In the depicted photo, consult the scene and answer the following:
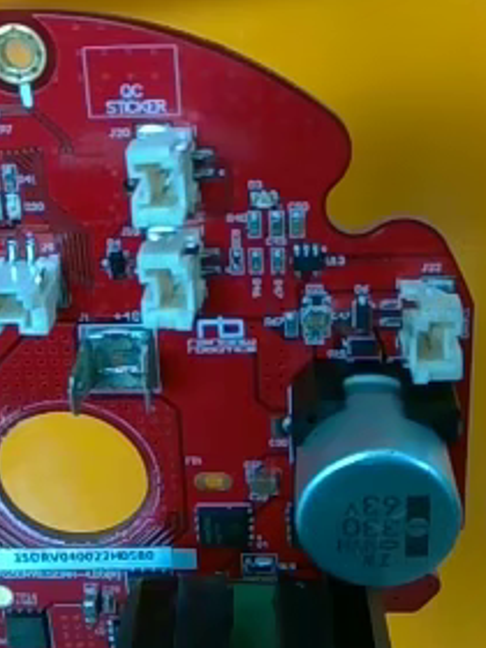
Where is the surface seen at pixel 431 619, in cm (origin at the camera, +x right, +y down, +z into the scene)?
(5.4, 8.3, 27.6)

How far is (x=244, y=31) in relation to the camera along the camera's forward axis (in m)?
0.215

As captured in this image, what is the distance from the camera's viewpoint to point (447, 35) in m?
0.218

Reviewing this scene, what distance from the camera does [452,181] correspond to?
0.231m

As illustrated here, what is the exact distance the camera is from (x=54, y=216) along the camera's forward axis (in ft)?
0.320

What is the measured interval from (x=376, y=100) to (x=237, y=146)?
13.8 cm

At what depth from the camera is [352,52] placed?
8.58 inches

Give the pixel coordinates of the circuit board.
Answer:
(72, 385)

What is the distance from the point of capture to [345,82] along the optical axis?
0.220 meters

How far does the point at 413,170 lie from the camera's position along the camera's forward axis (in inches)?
9.02

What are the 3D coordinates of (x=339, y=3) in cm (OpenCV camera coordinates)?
(2.4, -7.8, 21.4)

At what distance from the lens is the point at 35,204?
0.319ft
